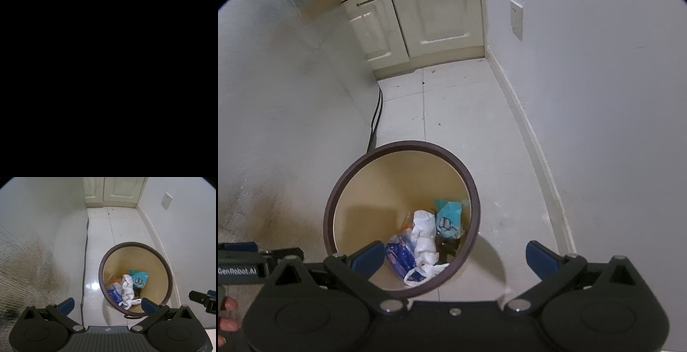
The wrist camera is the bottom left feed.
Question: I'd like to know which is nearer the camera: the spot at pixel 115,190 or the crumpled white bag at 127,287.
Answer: The closer one is the crumpled white bag at 127,287.

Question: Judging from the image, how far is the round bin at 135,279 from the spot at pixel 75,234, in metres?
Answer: approx 0.327 metres

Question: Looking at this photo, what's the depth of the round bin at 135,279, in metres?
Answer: Depth: 0.455 metres.

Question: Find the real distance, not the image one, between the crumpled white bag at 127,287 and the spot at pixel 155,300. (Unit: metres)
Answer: Approximately 0.137 metres.

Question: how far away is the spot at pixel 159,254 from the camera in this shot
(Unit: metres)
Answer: Roughly 0.330 metres.

